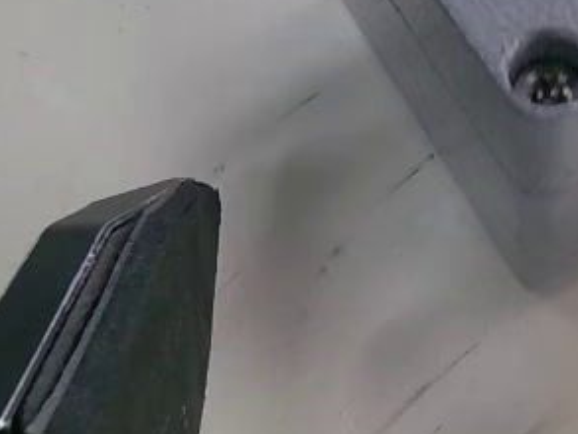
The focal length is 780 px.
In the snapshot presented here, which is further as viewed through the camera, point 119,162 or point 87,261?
point 119,162

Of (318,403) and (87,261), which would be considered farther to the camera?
(318,403)

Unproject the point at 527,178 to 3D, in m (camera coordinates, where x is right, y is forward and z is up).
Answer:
(0.024, 0.075, 0.004)

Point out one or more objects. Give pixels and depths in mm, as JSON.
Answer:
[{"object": "screw", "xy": [551, 77], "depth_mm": 63}]

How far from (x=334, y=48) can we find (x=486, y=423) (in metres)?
0.068

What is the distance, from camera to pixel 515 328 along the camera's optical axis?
0.113 metres

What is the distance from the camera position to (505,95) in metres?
0.063

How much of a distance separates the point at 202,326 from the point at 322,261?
0.030 metres

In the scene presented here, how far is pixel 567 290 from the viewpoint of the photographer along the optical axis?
0.112 meters

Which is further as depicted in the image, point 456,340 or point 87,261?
point 456,340

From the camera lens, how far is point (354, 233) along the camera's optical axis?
12.5 cm

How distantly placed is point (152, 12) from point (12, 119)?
0.106 ft

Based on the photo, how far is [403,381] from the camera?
0.115 meters

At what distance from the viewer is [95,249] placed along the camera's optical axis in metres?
0.075

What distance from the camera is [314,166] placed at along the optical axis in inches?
5.13

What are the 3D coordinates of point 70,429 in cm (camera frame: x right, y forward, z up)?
(-1.6, 6.3, -1.6)

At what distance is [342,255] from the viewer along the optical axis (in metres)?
0.124
